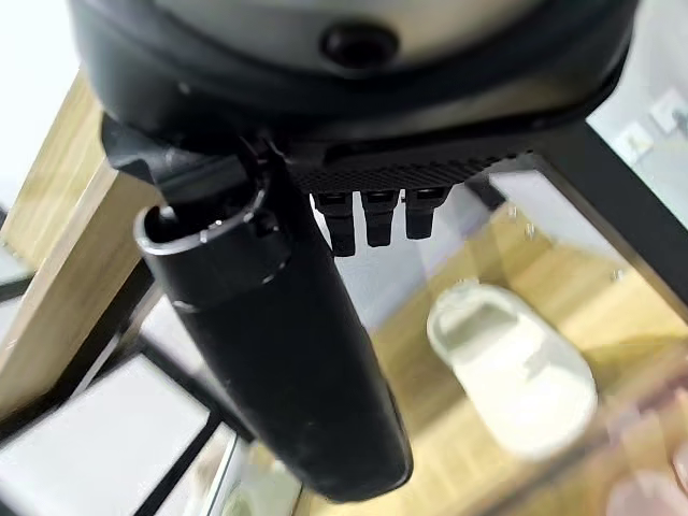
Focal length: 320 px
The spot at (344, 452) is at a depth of 9.2cm.
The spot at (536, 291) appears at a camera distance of 38.8cm.
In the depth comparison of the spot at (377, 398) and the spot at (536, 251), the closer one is the spot at (377, 398).
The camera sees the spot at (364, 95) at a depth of 4.7cm.
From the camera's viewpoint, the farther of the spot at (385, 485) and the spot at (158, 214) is the spot at (385, 485).
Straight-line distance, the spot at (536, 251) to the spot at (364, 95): 43.3cm.
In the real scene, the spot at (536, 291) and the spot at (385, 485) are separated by 36.0cm, point to point.
